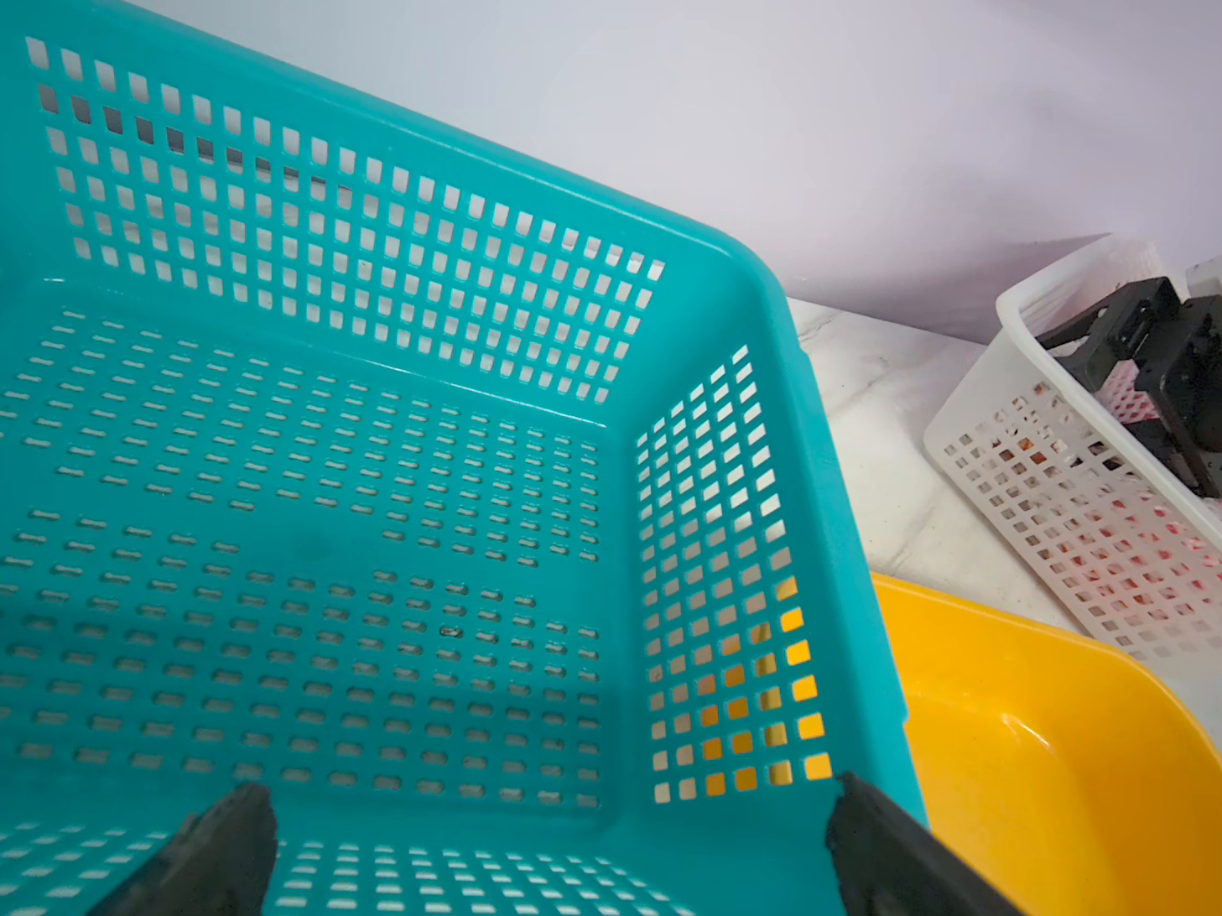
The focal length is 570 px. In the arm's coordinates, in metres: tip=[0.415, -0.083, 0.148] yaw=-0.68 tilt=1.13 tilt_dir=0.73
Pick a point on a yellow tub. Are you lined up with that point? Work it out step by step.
Yellow tub: at (1087, 802)
Where the gripper would land if lowered straight down: (467, 866)
Error right in the picture ≈ 0.326 m
Error up in the picture ≈ 0.037 m
Picture right, in the arm's axes = (cos(yaw), sin(yaw)) = (cos(-0.68), sin(-0.68)) = (0.778, -0.629)
Picture up, in the arm's axes = (-sin(yaw), cos(yaw)) = (0.629, 0.778)
Move = error right × picture right + error up × picture up = 0.326 × (0.778, -0.629) + 0.037 × (0.629, 0.778) = (0.277, -0.176) m
Target = tip + move = (0.415, -0.083) + (0.277, -0.176) = (0.692, -0.259) m
Length of the move = √(0.277² + (-0.176)²) = 0.328 m
Lined up (within 0.02 m)? 0.328 ≥ 0.02, so no
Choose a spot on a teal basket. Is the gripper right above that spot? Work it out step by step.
Teal basket: at (304, 459)
Where the gripper would land if lowered straight down: (467, 866)
Error right in the picture ≈ -0.080 m
Error up in the picture ≈ 0.147 m
Picture right, in the arm's axes = (cos(yaw), sin(yaw)) = (cos(-0.68), sin(-0.68)) = (0.778, -0.629)
Picture up, in the arm's axes = (-sin(yaw), cos(yaw)) = (0.629, 0.778)
Move = error right × picture right + error up × picture up = -0.080 × (0.778, -0.629) + 0.147 × (0.629, 0.778) = (0.030, 0.165) m
Target = tip + move = (0.415, -0.083) + (0.030, 0.165) = (0.445, 0.082) m
Length of the move = √(0.030² + 0.165²) = 0.168 m
Lined up (within 0.02 m)? 0.168 ≥ 0.02, so no
